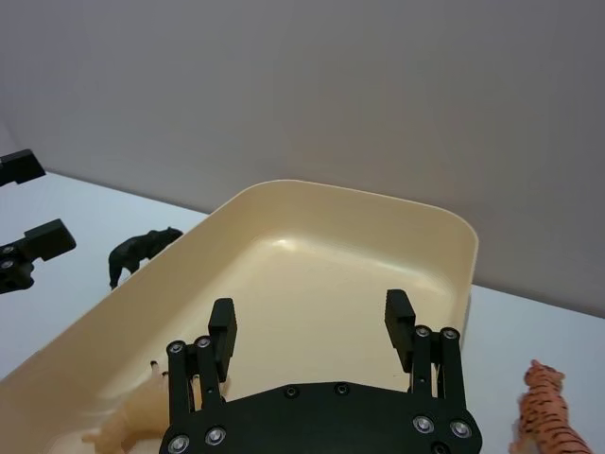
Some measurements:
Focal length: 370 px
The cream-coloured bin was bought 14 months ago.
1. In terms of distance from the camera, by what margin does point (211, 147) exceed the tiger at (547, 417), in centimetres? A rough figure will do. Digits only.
24
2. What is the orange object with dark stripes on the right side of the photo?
It is a toy tiger.
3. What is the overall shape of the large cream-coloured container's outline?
Rectangular with rounded corners
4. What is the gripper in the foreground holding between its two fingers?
The gripper isn't holding anything; its fingers are open.
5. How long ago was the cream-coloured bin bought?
The cream-coloured bin was bought 14 months ago.
